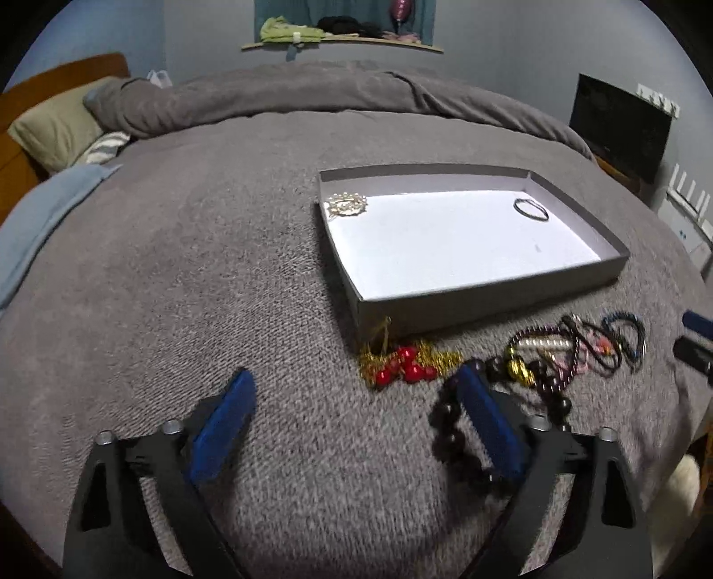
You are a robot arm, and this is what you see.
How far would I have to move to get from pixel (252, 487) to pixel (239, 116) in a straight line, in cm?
~82.7 cm
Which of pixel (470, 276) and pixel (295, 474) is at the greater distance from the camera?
I think pixel (470, 276).
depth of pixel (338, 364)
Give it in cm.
That's 14.5 cm.
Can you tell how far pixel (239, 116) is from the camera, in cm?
That's 60.2 cm.
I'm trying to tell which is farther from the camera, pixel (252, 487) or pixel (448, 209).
Pixel (448, 209) sits farther back.
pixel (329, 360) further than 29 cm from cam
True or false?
false
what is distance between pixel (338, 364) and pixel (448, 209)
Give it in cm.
About 20.7 cm.
